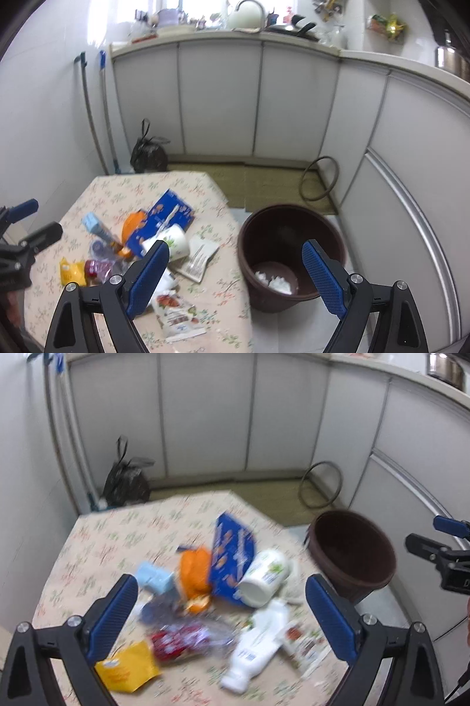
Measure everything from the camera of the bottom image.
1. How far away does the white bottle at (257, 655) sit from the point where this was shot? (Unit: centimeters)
23.9cm
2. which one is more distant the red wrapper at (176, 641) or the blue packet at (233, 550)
the blue packet
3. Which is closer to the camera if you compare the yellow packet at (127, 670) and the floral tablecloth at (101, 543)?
the yellow packet
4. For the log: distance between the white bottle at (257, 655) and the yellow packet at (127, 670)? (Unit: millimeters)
183mm
